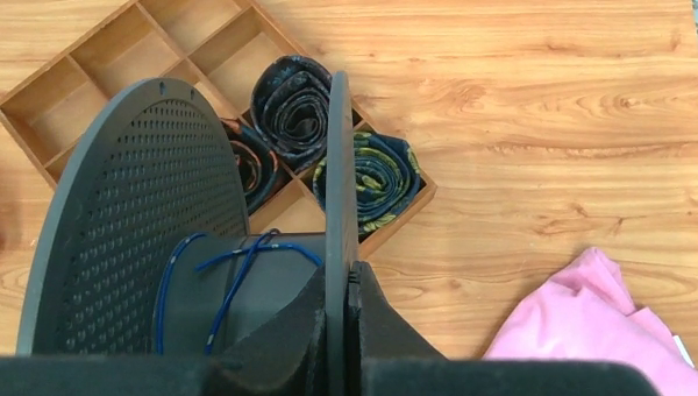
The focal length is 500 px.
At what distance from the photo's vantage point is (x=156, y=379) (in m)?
0.03

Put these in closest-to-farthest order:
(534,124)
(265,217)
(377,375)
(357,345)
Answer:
(377,375) < (357,345) < (265,217) < (534,124)

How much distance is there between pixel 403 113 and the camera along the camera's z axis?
511 mm

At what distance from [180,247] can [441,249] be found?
33.9cm

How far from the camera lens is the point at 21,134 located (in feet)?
1.60

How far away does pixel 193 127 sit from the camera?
186 mm

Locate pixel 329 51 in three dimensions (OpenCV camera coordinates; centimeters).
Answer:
(-2.0, -15.4, 53.5)

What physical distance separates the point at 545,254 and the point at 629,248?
0.264 ft

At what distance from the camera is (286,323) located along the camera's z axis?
0.10 metres

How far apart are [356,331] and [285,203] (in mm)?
388

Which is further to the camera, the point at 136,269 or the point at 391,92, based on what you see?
the point at 391,92

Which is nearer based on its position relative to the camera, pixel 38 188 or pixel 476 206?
pixel 476 206

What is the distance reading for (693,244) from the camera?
0.46m

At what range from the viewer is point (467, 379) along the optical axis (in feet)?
0.10

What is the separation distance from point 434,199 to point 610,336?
0.20 metres

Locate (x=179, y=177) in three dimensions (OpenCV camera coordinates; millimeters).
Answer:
(-58, -7, 175)

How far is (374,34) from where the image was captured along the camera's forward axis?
53.6cm
